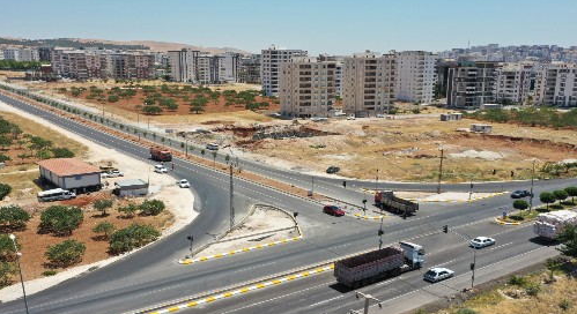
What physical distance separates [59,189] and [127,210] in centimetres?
1531

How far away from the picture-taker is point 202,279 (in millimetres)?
47395

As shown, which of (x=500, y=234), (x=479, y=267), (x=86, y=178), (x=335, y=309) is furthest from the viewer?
(x=86, y=178)

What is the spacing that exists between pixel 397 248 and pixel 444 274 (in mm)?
5237

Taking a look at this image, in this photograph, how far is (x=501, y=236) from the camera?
60.6m

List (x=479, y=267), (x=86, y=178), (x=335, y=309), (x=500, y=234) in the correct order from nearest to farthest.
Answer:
(x=335, y=309) < (x=479, y=267) < (x=500, y=234) < (x=86, y=178)

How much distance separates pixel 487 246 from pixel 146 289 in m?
38.3

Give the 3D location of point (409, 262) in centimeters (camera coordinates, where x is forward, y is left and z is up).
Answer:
(5061, -1265, -1103)

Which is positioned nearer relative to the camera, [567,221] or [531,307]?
[531,307]

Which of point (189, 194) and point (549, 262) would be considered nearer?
point (549, 262)

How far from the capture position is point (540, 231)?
193 feet

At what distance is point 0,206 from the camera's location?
69.6 meters

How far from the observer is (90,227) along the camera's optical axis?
62285 mm

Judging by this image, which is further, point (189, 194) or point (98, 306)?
point (189, 194)

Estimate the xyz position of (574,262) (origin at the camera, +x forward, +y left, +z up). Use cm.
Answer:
(5289, -3128, -1159)

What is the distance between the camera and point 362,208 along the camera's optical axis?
70.9 m

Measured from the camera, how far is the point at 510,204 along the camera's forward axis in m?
74.2

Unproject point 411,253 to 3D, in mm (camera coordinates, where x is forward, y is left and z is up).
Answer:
(50483, -12733, -10039)

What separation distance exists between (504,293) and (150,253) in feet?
120

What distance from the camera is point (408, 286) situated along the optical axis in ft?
152

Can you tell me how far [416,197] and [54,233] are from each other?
170 feet

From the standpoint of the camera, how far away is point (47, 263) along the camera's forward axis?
50967mm

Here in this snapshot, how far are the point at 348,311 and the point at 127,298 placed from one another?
19.5 m
